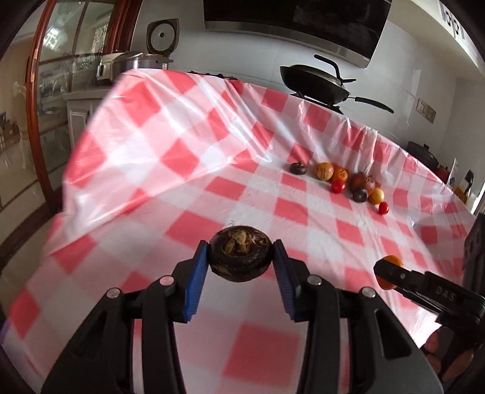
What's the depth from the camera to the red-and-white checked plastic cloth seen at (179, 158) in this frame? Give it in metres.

0.277 metres

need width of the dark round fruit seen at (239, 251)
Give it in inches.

1.5 inches

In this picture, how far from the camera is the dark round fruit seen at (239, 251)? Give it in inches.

4.2 inches

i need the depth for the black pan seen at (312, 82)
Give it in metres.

0.539 metres

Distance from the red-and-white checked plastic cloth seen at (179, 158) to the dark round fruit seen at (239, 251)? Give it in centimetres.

21.8 centimetres

